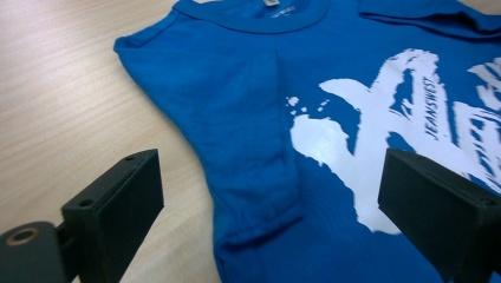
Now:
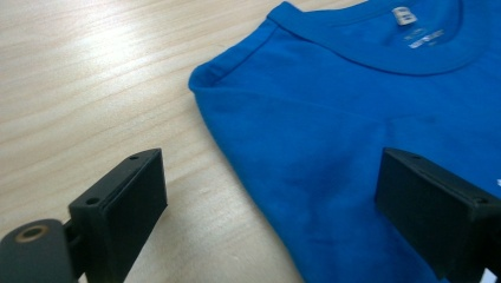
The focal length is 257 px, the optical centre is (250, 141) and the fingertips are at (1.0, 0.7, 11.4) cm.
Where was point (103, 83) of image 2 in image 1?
[54, 59]
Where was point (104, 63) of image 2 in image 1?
[54, 47]
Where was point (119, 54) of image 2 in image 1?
[65, 41]
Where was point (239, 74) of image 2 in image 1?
[152, 44]
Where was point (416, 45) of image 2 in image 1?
[276, 16]
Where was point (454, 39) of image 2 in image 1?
[302, 11]
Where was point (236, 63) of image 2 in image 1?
[150, 37]
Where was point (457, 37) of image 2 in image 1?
[305, 10]
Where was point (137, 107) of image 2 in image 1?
[81, 71]
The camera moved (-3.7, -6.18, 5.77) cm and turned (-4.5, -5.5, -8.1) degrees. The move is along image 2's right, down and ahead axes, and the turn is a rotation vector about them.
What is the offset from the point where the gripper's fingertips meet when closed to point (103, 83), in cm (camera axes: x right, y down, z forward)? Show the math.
Match in image 1: (54, 59)
Lens distortion: small
Corrected for the turn = (54, 59) rotated by (4.5, 5.5, 8.1) degrees = (99, 18)
Parallax in y = 18 − 83 = -65 px
Pixels from centre = 18 − 141 = -123 px
Depth = (focal length × move down − pixels from centre × move ahead) / parallax = (257 × (-6.18) − (-123) × 5.77) / (-65) = (-1588.26 − (-709.71)) / (-65) = -878.55 / (-65) = 13.5 cm
Right of the camera = (x − centre x) × depth / focal length = (103 − 250) × 13.5 / 257 = -7.7 cm
Down from the camera = (y − centre y) × depth / focal length = (83 − 141) × 13.5 / 257 = -3.0 cm
Offset = (right, down, depth) − fingertips = (-7.7, -3.0, 13.5) − (1.0, 0.7, 11.4) = (-8.7, -3.7, 2.1) cm
Would closing now pinch that exact spot? no
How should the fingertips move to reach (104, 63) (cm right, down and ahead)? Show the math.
Match in image 1: (54, 47)
Lens distortion: small
Corrected for the turn = (54, 47) rotated by (4.5, 5.5, 8.1) degrees = (100, 6)
Parallax in y = 6 − 63 = -57 px
Pixels from centre = 6 − 141 = -135 px
Depth = (focal length × move down − pixels from centre × move ahead) / parallax = (257 × (-6.18) − (-135) × 5.77) / (-57) = (-1588.26 − (-778.95)) / (-57) = -809.31 / (-57) = 14.2 cm
Right of the camera = (x − centre x) × depth / focal length = (104 − 250) × 14.2 / 257 = -8.1 cm
Down from the camera = (y − centre y) × depth / focal length = (63 − 141) × 14.2 / 257 = -4.3 cm
Offset = (right, down, depth) − fingertips = (-8.1, -4.3, 14.2) − (1.0, 0.7, 11.4) = (-9.1, -5.0, 2.8) cm
Would closing now pinch that exact spot? no
